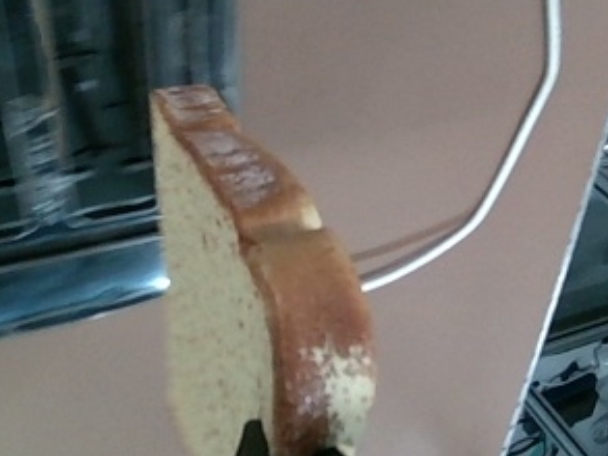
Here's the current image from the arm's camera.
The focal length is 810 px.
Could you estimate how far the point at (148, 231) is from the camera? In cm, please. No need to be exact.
The camera sees the point at (148, 231) at a depth of 34 centimeters.

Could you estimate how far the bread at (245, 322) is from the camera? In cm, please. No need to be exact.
The camera sees the bread at (245, 322) at a depth of 15 centimeters.

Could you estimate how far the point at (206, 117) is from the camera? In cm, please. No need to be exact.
The camera sees the point at (206, 117) at a depth of 19 centimeters.

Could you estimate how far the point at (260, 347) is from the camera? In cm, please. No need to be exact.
The camera sees the point at (260, 347) at a depth of 15 centimeters.

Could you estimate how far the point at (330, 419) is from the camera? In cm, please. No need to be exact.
The camera sees the point at (330, 419) at a depth of 15 centimeters.

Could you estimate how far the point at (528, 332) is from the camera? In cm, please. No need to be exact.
The camera sees the point at (528, 332) at a depth of 82 centimeters.

